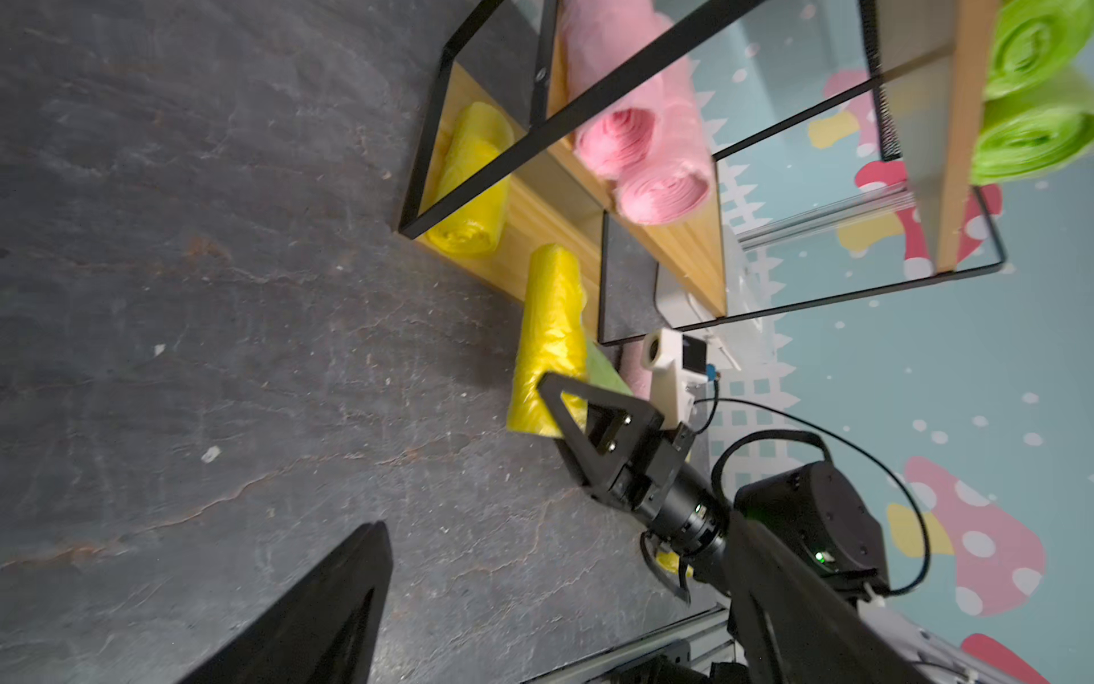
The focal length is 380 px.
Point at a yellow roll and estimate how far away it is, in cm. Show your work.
Pixel: (552, 336)
Opposite edges: (520, 336), (585, 345)
Size in pixels = √((585 − 520)² + (345 − 336)²) = 66 px
Actual size ≈ 5.0 cm
Depth = focal length × actual size ÷ size in pixels = 380 × 5.0 ÷ 66 = 28.8 cm
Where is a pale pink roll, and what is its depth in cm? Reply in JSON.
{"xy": [662, 188], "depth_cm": 24.3}
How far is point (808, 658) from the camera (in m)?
0.06
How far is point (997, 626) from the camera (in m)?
0.50
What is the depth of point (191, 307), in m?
0.22
